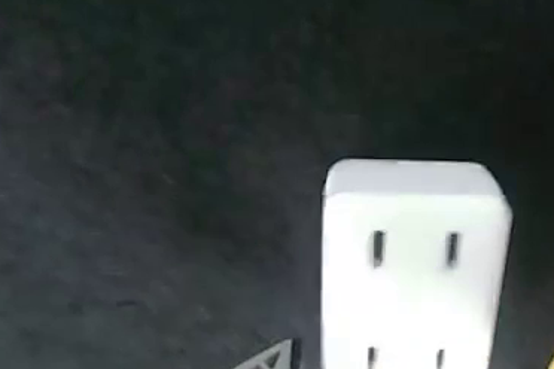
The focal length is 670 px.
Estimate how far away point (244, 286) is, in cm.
15.3
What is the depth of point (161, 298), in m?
0.157
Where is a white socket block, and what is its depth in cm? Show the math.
Location: (414, 229)
Opposite edges: (322, 301), (497, 307)
Span in the image = √((497 − 322)² + (307 − 301)²) = 175 px
Real span ≈ 3.0 cm
Distance from the camera = focal length × real span ÷ span in the image = 670 × 3.0 ÷ 175 = 11.5 cm
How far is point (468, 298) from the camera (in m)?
0.112
